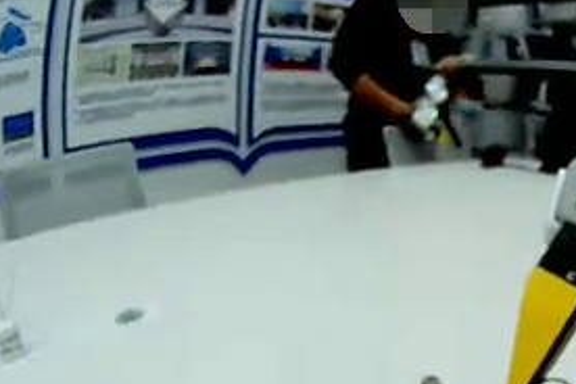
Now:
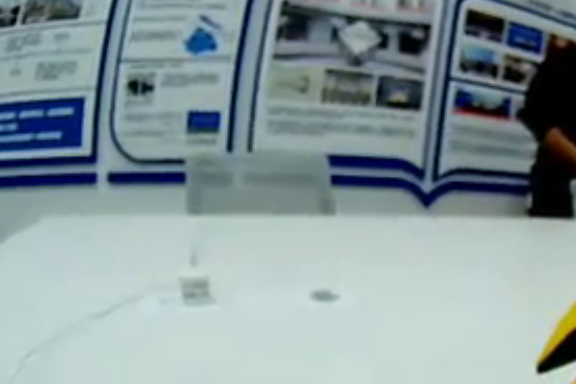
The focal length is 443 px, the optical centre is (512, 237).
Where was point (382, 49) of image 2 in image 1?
[189, 13]
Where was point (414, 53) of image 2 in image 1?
[221, 13]
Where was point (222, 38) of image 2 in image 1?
[30, 30]
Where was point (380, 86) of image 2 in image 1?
[188, 53]
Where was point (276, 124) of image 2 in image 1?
[87, 113]
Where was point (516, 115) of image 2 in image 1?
[327, 65]
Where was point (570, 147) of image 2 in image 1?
[381, 92]
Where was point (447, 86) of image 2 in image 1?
[256, 43]
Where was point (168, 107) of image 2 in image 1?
out of view
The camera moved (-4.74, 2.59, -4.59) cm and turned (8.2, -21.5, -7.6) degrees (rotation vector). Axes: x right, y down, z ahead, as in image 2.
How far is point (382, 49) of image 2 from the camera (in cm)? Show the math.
Match in image 1: (189, 13)
Lens distortion: too large to triangulate
Depth ≈ 208.5 cm
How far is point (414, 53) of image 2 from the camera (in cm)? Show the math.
Match in image 1: (221, 13)
Lens distortion: too large to triangulate
Depth ≈ 218.1 cm
